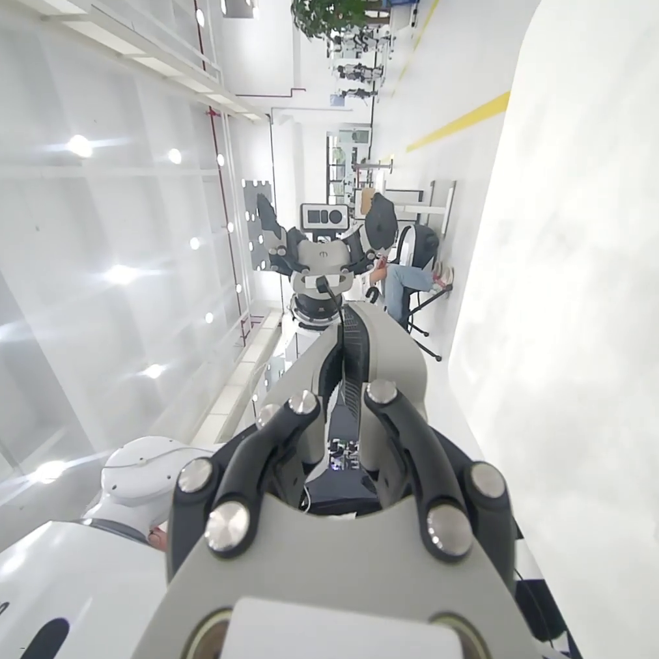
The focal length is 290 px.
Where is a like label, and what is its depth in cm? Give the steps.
Location: (342, 641)
Opposite edges: (224, 642), (460, 642)
Span in the image = 460 - 224 = 236 px
Real span ≈ 3.5 cm
Depth = focal length × real span / span in the image = 290 × 3.5 / 236 = 4.3 cm
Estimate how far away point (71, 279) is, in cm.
353.1
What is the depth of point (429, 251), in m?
2.762
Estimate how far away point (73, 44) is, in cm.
348.3
